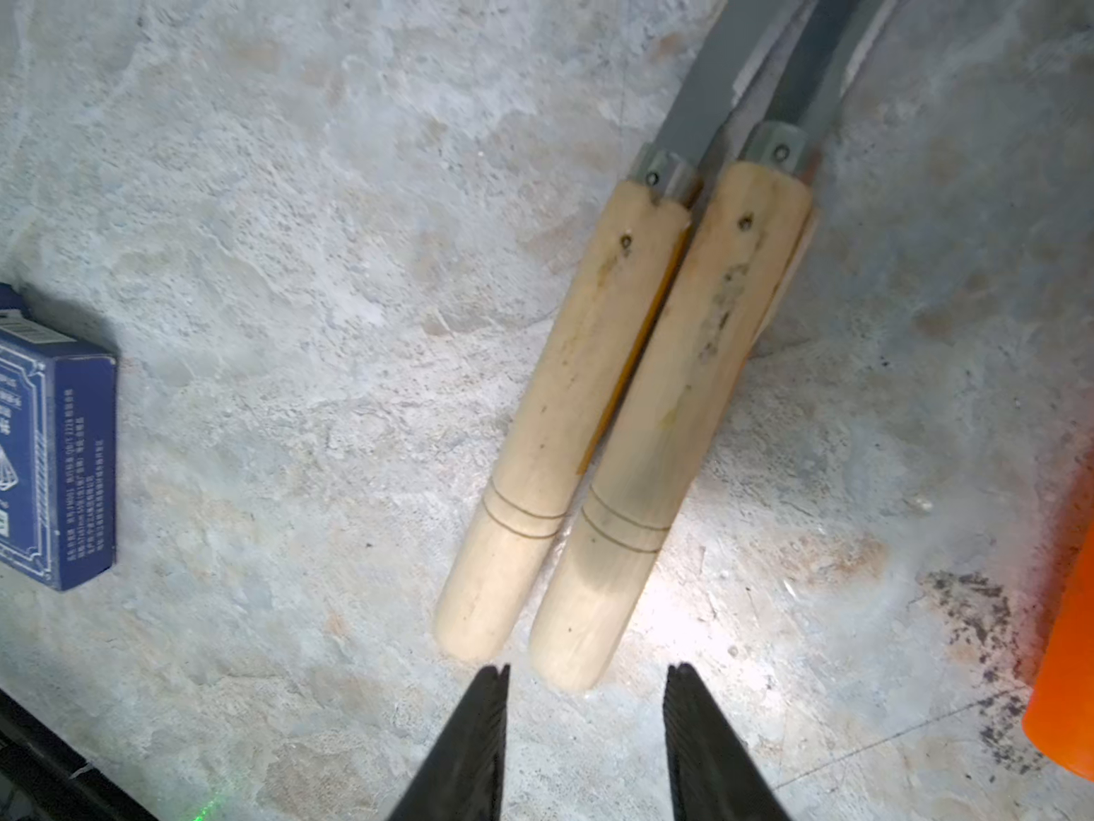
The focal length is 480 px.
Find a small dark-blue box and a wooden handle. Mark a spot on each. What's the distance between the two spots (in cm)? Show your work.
Small dark-blue box: at (29, 384), depth ≈ 16.7 cm
Wooden handle: at (750, 242), depth ≈ 10.0 cm
Difference across the image ≈ 23.0 cm
Depth difference = 16.7 - 10.0 = 6.7 cm
Total distance = sqrt(difference across the image^2 + depth difference^2) = sqrt(23.0^2 + 6.7^2) = 24.0 cm
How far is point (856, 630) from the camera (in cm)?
13.0
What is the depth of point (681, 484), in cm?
11.3
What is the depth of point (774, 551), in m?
0.131
